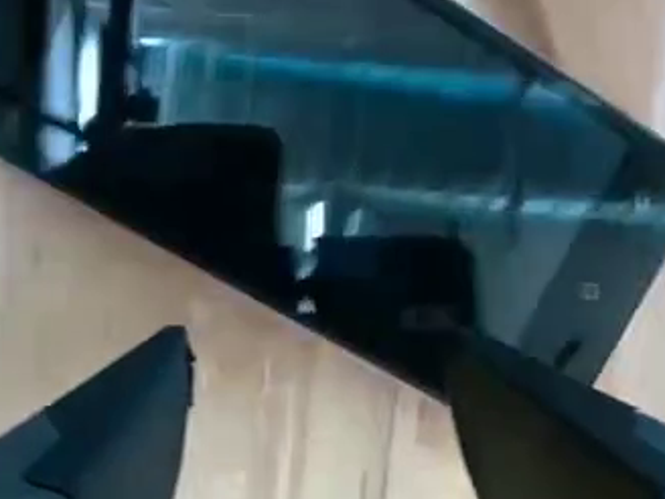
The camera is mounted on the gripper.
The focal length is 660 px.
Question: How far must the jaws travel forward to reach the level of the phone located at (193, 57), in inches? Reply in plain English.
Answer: 1.7 in from the fingertips.

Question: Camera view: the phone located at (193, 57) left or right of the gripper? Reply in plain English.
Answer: Easy: left.

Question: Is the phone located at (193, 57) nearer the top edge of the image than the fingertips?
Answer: Yes.

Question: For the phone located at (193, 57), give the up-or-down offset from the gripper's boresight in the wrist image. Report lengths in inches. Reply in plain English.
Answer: Go 1.8 in up.

